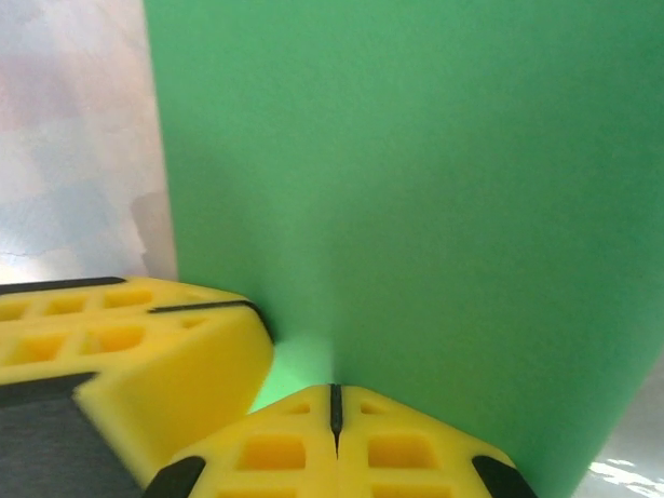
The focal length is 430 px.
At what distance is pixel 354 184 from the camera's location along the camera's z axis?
0.07 m

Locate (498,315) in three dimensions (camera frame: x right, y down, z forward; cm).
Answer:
(2.5, 1.0, 6.5)

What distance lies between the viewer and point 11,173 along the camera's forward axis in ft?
0.43

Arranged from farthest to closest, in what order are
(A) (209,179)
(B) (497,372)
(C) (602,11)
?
1. (A) (209,179)
2. (B) (497,372)
3. (C) (602,11)

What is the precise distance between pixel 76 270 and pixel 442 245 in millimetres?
123

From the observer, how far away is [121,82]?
90 millimetres

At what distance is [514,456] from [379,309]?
34 millimetres

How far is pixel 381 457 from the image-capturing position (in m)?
0.07

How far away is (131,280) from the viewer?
0.11 meters

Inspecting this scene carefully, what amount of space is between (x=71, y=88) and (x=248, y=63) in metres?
0.06

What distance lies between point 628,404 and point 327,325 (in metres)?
0.05

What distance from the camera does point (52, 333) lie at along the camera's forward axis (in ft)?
0.26

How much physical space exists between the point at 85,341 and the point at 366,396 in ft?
0.18

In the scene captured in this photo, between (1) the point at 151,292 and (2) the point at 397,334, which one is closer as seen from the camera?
(2) the point at 397,334

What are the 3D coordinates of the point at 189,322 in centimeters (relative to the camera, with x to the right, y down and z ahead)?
(-2.9, 1.5, 8.5)

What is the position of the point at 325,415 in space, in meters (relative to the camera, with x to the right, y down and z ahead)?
(-0.001, 0.030, 0.076)

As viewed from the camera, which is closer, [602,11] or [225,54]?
[602,11]

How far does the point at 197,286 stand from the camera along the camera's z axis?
10.3cm

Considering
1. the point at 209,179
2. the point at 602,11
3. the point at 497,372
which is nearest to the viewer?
the point at 602,11

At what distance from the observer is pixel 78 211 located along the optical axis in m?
0.12

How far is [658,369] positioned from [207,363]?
0.07m

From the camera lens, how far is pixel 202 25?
73mm

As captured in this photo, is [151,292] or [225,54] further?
[151,292]
